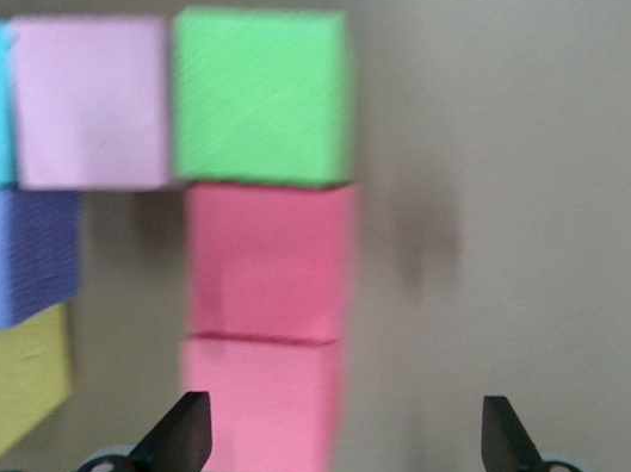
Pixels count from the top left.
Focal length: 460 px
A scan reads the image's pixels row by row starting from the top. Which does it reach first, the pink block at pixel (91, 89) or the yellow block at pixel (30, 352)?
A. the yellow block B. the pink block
B
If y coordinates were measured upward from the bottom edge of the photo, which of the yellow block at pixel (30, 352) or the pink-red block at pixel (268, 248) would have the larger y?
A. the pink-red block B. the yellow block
A
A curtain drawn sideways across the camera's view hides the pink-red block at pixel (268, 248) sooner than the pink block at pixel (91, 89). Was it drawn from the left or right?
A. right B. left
A
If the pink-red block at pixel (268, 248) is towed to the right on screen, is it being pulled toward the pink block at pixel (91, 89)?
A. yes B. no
B
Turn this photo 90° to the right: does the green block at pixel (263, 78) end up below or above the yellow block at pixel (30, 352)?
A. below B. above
A
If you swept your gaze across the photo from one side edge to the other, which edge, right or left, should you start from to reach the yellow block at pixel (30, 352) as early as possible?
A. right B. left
B
